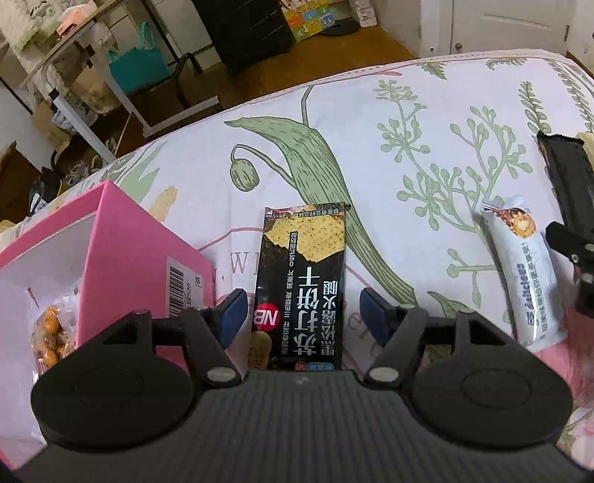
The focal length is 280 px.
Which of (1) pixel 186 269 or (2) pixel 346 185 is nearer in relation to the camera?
(1) pixel 186 269

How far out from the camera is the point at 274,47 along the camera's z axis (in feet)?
3.700

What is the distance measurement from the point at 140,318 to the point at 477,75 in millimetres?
353

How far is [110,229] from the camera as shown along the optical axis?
0.100 metres

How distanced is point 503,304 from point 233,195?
21.2cm

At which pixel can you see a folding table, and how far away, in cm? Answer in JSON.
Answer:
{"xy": [116, 88], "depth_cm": 81.2}

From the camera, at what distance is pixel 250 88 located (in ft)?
3.495

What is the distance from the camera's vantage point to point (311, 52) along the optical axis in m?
1.111

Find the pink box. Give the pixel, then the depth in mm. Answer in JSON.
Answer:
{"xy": [145, 260], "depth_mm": 118}

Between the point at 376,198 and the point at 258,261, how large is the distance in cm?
9.1

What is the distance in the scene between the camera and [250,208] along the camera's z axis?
8.17 inches

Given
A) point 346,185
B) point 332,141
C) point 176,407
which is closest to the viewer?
point 176,407

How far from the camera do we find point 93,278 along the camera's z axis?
85 mm

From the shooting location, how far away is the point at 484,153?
0.587 ft

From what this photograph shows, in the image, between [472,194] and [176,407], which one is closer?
[176,407]

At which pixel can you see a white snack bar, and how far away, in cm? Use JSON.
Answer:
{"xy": [524, 282], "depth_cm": 11.9}

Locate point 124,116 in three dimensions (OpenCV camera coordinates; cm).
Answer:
(-84.2, -54.1, 105.3)

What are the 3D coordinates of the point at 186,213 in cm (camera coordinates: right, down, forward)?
(-9.8, -1.4, 22.5)

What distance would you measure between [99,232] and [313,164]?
16.2cm

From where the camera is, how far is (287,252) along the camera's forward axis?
0.171 m

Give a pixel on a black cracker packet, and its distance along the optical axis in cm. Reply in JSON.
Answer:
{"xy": [303, 275], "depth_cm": 16.2}
